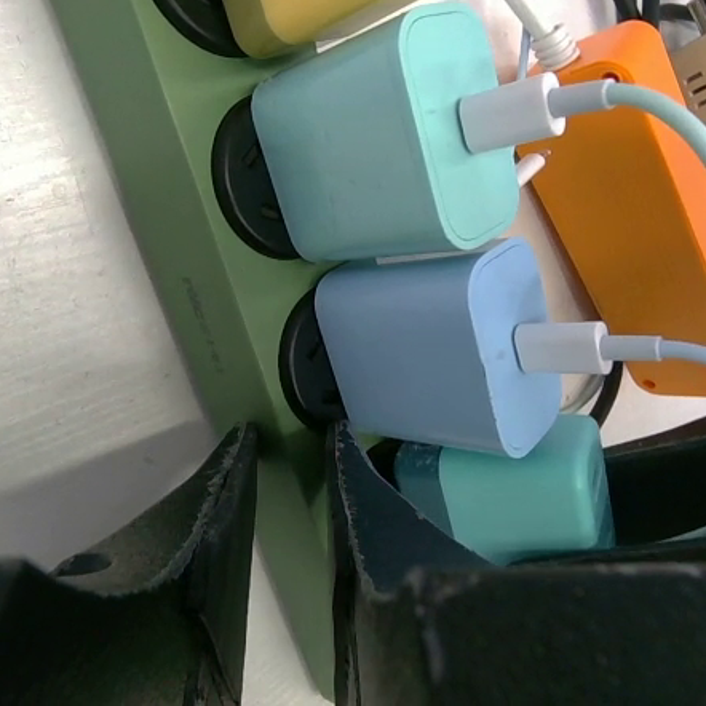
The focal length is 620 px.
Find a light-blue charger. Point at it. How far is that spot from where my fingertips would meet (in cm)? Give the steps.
Where the fingertips would meet: pixel (292, 430), depth ≈ 14.8 cm
Light-blue charger: pixel (374, 174), depth ≈ 11.2 cm
Forward = object depth − fingertip depth = 11.2 − 14.8 = -3.6 cm
Right of the fingertips ≈ 1.7 cm
Down from the fingertips ≈ -5.2 cm
Total distance = √(forward² + right² + down²) = √((-3.6)² + 1.7² + (-5.2)²) = 6.5 cm
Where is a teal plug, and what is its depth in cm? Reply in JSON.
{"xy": [542, 505], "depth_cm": 13.2}
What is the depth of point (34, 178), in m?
0.130
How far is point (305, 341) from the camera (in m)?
0.137
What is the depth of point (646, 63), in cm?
19.0
